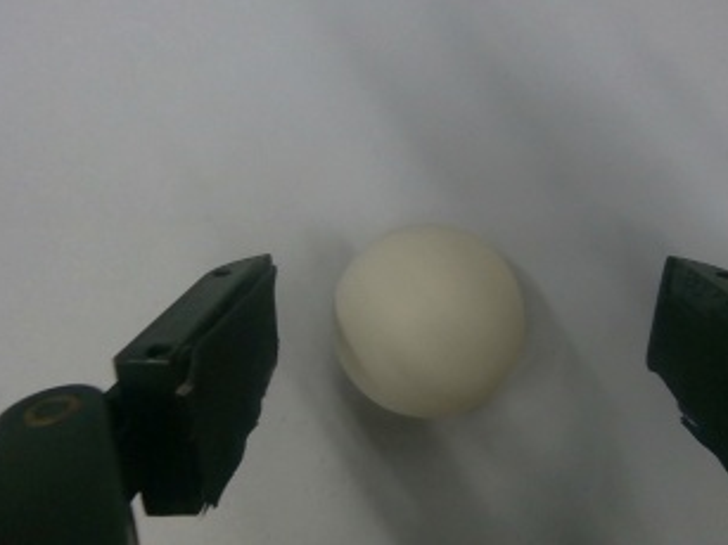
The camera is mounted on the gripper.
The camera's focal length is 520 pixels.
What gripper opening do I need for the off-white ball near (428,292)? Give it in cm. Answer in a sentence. Width-wise, the off-white ball near (428,292) comes in at 3.6cm.
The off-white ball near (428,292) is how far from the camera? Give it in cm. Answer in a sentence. In this image, the depth of the off-white ball near (428,292) is roughly 9.4cm.
